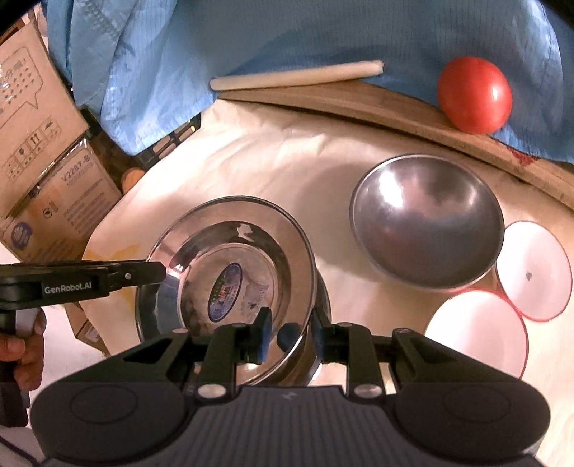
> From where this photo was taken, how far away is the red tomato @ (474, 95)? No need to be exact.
14 cm
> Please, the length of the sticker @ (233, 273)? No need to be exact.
5 cm
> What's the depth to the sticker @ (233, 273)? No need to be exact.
19 cm
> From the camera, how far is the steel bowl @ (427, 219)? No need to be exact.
20 cm
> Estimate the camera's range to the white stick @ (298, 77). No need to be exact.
27 cm
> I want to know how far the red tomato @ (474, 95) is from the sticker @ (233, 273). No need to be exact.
23 cm
